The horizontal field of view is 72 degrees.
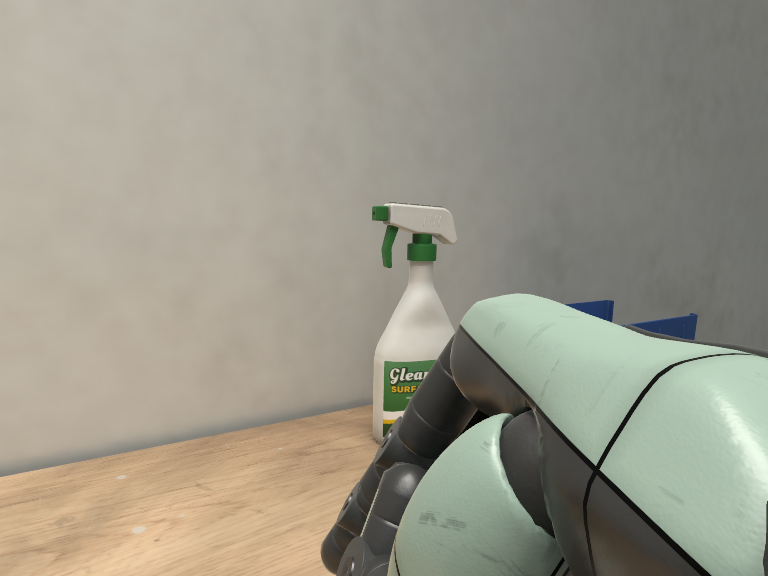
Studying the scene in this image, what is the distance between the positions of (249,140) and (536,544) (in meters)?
0.596

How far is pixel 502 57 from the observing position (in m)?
0.790

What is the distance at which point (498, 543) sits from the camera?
0.081 m

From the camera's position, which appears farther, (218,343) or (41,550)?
(218,343)

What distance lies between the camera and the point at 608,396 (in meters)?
0.072

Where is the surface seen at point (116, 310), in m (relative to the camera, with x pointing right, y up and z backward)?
(-0.284, -0.024, -0.556)

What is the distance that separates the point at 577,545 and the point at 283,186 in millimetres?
607

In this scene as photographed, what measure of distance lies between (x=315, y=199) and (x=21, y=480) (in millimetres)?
424

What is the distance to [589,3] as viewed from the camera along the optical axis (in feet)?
2.865

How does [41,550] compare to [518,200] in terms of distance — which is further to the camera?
[518,200]

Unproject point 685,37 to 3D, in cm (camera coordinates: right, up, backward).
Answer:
(58.8, 48.9, -102.4)

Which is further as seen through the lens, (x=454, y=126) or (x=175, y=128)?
(x=454, y=126)

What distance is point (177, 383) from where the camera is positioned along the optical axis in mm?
598

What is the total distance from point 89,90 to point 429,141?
16.46 inches

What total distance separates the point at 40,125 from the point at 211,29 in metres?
0.201

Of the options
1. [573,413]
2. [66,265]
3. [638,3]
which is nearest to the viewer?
[573,413]

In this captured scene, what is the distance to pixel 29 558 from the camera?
0.387 m

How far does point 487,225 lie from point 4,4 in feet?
2.064

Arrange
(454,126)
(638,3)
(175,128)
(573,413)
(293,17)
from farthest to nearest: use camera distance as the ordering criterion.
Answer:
(638,3) > (454,126) > (293,17) > (175,128) > (573,413)

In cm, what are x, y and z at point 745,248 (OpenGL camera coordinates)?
(86.1, 9.4, -125.0)

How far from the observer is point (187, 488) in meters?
0.491

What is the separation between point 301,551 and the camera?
0.401 m

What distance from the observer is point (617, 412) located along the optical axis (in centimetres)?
6.9
